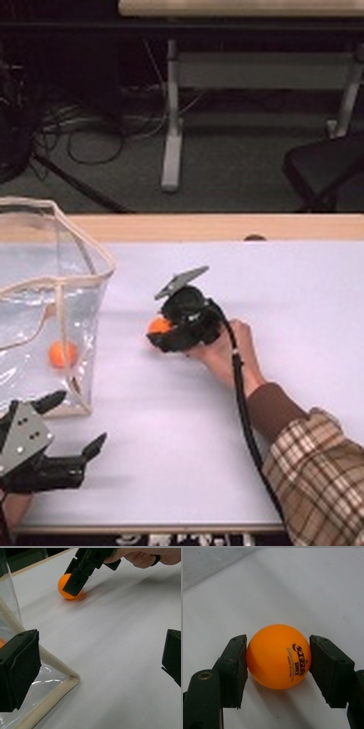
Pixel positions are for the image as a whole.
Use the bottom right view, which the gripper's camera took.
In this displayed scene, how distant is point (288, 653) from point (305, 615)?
0.076 m

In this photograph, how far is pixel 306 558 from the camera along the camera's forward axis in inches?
6.71

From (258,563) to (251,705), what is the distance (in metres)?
0.134

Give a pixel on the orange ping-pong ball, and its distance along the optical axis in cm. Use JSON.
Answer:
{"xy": [279, 656], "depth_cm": 7.3}

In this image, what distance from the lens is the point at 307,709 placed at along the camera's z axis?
110 mm

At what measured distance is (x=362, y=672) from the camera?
7.0cm

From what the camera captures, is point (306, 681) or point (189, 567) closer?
point (306, 681)

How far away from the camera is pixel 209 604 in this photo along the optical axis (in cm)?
14.3

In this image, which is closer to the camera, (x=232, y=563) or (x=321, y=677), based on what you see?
(x=321, y=677)

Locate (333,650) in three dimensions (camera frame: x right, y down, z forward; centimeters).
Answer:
(2.8, 0.5, 7.9)

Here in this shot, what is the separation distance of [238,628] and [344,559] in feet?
0.425

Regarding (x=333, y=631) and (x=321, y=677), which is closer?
(x=321, y=677)

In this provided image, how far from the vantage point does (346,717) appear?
10.8 centimetres

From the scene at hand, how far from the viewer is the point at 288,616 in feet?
0.460

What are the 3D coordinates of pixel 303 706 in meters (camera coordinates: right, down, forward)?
(0.020, 0.045, 0.111)

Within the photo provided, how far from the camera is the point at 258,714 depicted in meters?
0.107

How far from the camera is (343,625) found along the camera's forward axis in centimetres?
13.8

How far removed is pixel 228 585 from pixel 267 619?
5.2cm
